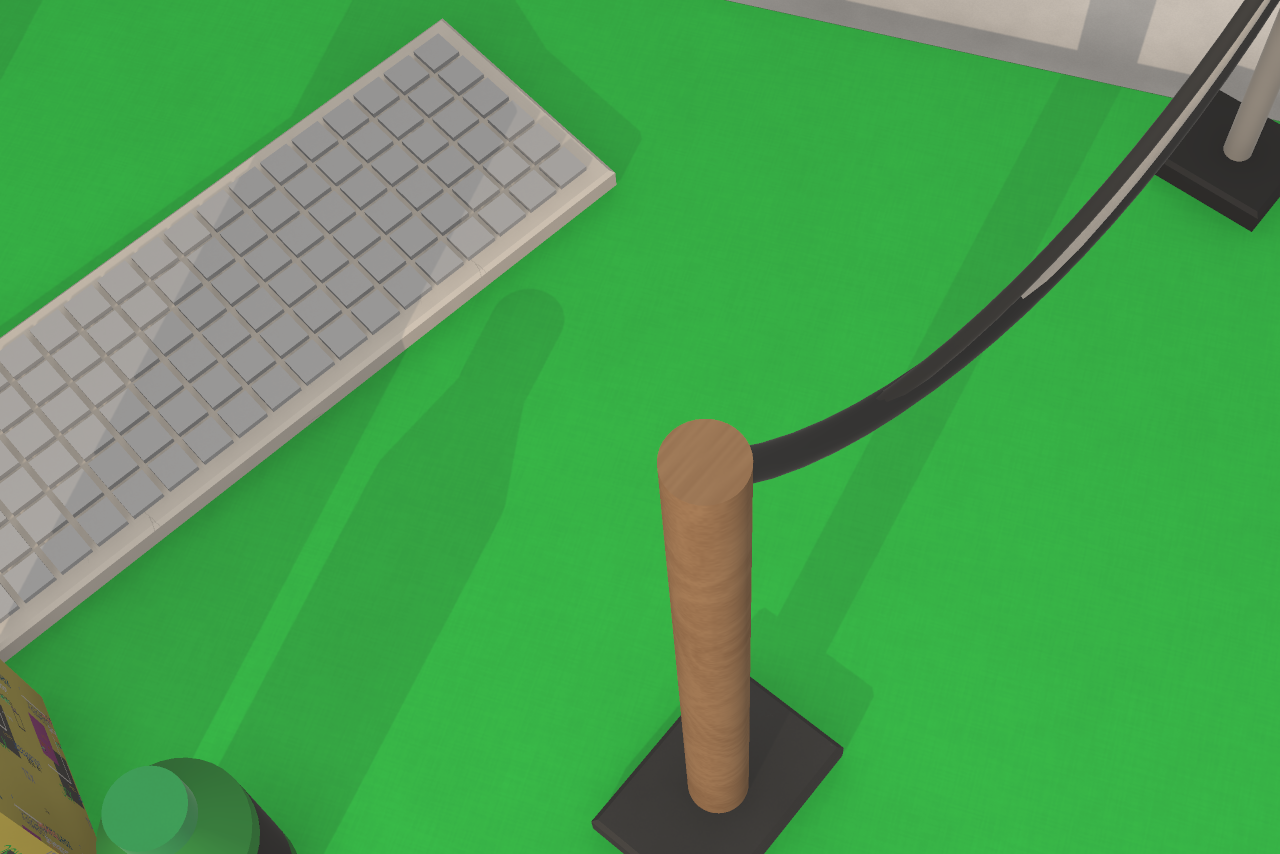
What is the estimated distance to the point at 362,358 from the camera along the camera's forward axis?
816 mm

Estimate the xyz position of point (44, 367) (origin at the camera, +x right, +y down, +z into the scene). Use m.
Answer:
(-0.270, -0.027, 0.818)

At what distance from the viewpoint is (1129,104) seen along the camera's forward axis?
87.4cm

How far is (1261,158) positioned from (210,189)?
49.5 cm

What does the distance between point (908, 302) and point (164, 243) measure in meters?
0.348

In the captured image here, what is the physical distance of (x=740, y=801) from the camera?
2.335 feet

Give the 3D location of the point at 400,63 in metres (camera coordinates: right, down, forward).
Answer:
(-0.118, -0.179, 0.886)

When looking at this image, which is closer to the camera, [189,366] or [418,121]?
[189,366]

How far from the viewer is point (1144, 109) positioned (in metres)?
0.872

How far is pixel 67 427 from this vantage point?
2.641 ft

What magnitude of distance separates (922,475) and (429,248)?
9.85 inches

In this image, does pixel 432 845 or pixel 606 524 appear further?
pixel 606 524

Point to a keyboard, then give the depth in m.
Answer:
(264, 311), 0.826 m

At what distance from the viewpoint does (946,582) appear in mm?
768

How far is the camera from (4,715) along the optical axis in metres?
0.682

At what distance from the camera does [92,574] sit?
775 mm

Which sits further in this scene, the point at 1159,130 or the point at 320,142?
the point at 320,142

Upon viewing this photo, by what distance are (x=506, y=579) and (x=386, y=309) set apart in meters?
0.140
